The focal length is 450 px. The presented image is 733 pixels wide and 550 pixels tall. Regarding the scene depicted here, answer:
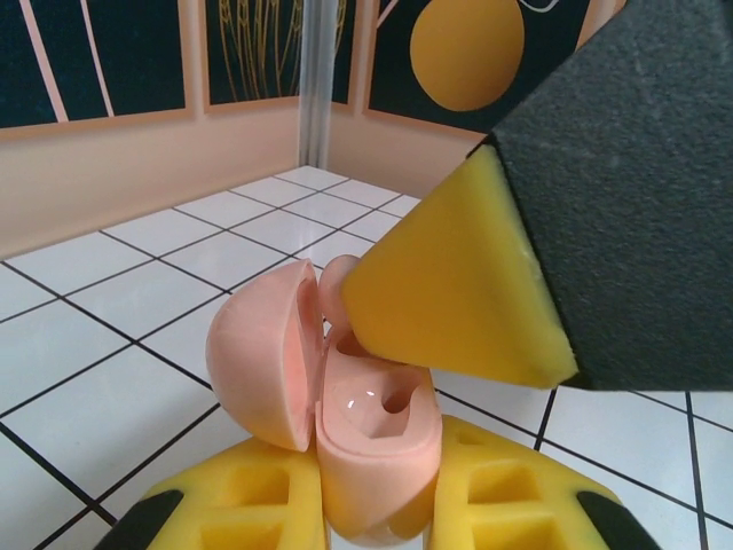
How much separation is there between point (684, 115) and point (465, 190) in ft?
0.087

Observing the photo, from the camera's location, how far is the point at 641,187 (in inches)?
2.16

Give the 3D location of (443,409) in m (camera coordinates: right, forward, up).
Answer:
(0.059, 0.335, -0.098)

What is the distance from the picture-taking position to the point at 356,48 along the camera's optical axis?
2.513ft

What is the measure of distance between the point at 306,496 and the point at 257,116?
2.471 ft

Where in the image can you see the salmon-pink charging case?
(379, 430)

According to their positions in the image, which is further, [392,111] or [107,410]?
[392,111]

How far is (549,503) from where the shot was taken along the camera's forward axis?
0.197ft

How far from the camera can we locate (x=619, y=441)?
32.6 cm

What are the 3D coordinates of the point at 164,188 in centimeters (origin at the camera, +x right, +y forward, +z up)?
(-27.5, 62.0, 12.2)

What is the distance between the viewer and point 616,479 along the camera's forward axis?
0.973 feet

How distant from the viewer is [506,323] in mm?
62

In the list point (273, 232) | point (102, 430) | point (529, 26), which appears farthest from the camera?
point (529, 26)

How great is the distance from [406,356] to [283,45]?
77.7 cm

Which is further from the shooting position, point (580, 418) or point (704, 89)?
point (580, 418)

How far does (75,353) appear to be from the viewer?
13.42 inches

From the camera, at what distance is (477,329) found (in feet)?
0.214

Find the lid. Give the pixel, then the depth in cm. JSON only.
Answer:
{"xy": [260, 356], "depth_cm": 6.4}

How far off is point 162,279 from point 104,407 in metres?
0.168
